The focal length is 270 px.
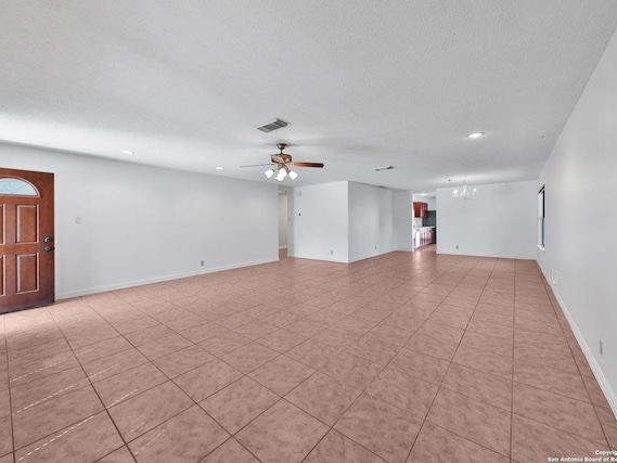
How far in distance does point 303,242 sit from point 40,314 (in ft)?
21.5

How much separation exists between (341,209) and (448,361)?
19.3ft

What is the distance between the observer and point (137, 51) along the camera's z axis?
5.90 ft

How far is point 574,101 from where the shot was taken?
9.33ft

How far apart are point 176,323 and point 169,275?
2.87 metres

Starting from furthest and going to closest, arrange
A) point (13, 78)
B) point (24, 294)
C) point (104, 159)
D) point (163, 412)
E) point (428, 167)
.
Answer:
point (428, 167) > point (104, 159) > point (24, 294) > point (13, 78) > point (163, 412)

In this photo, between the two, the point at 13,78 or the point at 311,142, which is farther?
the point at 311,142

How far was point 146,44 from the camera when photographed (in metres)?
1.73

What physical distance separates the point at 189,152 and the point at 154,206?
1.88 metres

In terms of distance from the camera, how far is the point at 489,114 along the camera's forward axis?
122 inches

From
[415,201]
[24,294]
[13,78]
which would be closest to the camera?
[13,78]

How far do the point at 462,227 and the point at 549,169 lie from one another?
4.53 metres

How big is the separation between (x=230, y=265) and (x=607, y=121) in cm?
682

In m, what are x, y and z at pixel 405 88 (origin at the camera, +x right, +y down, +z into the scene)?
(0.86, -1.29, 2.46)

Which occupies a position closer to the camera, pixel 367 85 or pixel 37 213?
pixel 367 85

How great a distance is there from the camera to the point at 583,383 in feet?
7.13

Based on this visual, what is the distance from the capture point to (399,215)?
10986 mm

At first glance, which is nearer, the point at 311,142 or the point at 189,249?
the point at 311,142

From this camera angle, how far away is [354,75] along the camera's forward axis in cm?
221

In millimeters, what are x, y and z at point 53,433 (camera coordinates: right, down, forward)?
(-1578, 1244, 1552)

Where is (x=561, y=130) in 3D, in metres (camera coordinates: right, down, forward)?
(3.34, -1.34, 3.76)

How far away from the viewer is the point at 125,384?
2.05 m

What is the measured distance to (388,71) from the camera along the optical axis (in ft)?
7.11
